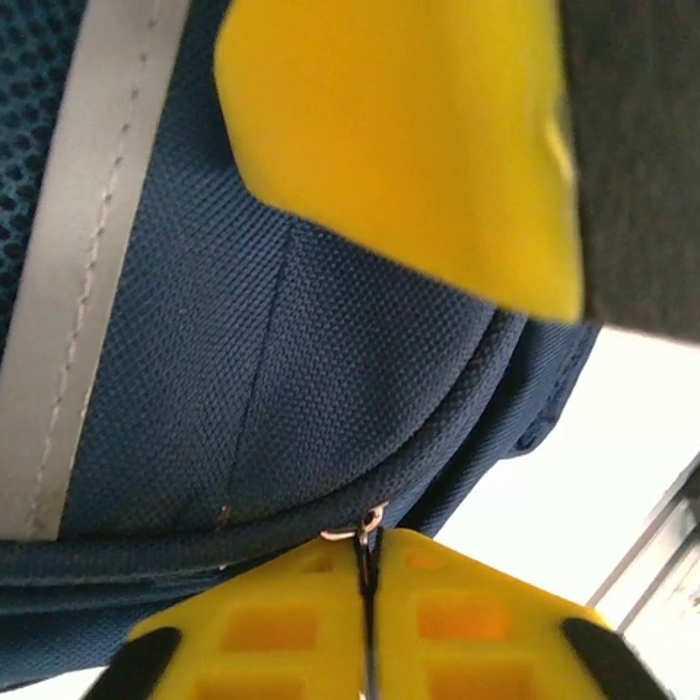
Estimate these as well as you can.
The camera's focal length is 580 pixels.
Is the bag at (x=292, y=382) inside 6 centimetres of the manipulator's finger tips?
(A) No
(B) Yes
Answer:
B
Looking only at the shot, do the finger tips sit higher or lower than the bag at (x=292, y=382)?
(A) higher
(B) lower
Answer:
B
